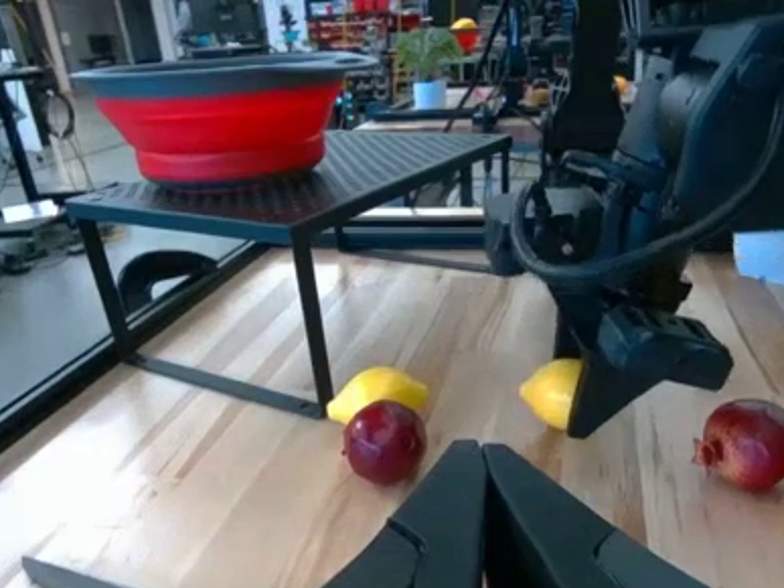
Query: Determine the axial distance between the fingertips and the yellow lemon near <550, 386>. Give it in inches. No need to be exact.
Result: 11 in
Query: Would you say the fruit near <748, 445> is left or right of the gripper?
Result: right
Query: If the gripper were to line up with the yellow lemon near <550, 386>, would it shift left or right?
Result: right
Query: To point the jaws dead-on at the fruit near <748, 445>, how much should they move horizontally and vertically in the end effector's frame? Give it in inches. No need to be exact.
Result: right 6 in, down 4 in
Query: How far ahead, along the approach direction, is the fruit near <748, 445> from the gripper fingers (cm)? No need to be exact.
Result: 22 cm
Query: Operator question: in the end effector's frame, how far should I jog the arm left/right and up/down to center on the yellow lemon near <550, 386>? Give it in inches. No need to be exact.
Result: right 3 in, down 4 in
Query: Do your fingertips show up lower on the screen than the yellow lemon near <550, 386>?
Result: yes
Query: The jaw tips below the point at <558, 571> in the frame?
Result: no
